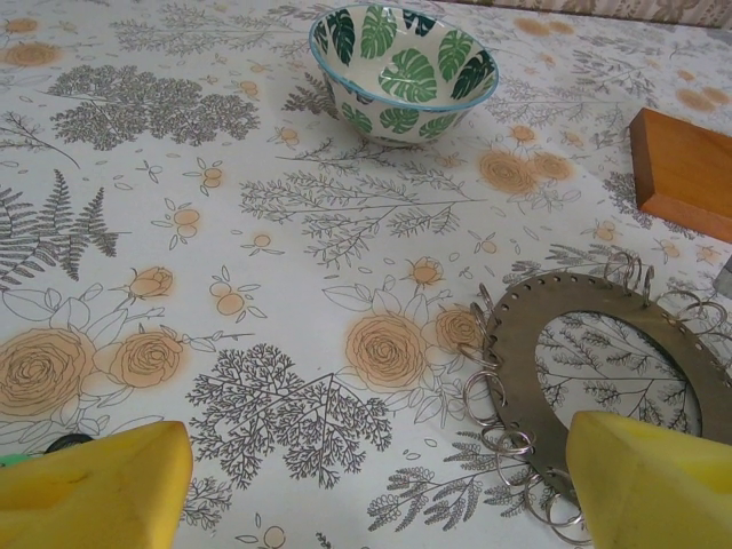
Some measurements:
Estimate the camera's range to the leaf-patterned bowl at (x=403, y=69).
Around 13.0 inches.
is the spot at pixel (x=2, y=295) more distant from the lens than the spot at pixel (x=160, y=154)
Nope.
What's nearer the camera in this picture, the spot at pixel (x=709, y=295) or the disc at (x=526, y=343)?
The disc at (x=526, y=343).
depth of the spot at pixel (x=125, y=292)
Around 8.1 inches.
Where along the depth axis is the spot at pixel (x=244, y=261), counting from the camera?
Around 9.0 inches.
